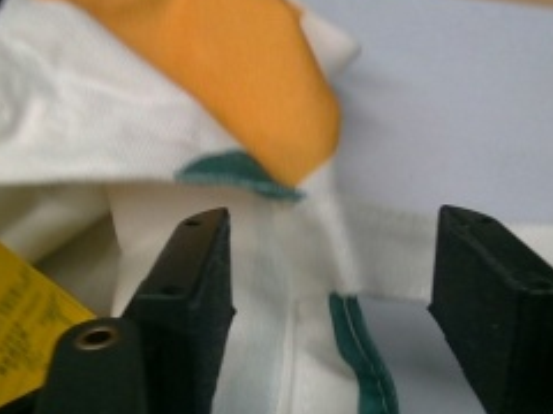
The depth gap between the spot at pixel (300, 339) and the farther spot at pixel (482, 95) is 9.2 cm.
The scene depth at the spot at pixel (517, 83) is 21.6 cm.
The Euclidean distance from the spot at pixel (335, 233) to the spot at pixel (482, 95) measures 14.0 cm.
The camera's distance to the spot at pixel (275, 359) comes out to 12.5 cm.
